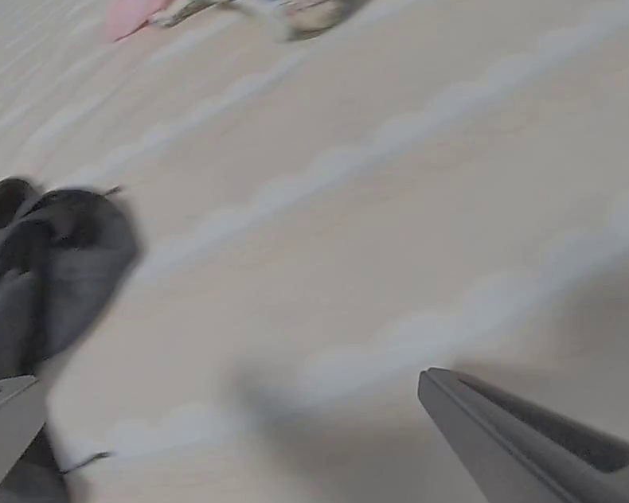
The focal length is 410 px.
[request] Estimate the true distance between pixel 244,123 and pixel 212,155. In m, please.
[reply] Roughly 0.023 m.
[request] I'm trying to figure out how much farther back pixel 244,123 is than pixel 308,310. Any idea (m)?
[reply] I'd say 0.049 m.
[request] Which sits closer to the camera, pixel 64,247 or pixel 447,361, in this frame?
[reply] Pixel 447,361, by the look of it.
